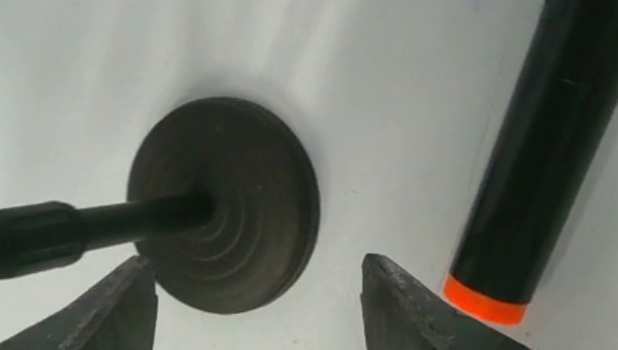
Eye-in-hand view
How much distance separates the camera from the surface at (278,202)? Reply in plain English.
308 mm or so.

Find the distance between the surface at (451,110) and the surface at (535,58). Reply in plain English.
About 47 mm apart.

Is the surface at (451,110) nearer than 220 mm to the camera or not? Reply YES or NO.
NO

